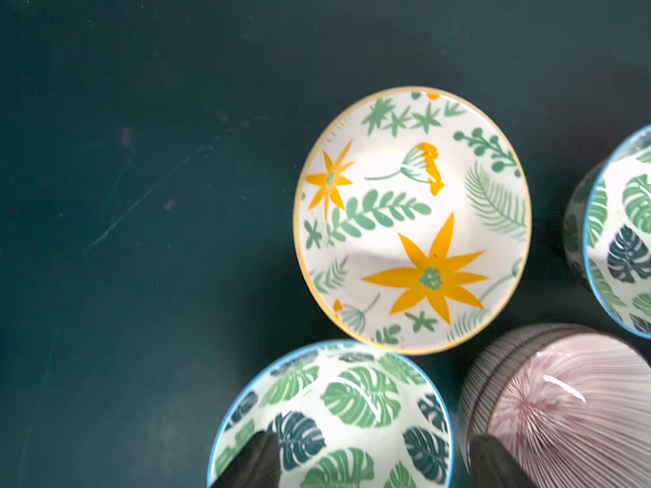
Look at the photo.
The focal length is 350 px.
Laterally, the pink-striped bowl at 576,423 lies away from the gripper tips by 13cm right.
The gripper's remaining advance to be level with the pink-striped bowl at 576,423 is 9cm.
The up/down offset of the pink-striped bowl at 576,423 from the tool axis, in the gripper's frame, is 10cm down.
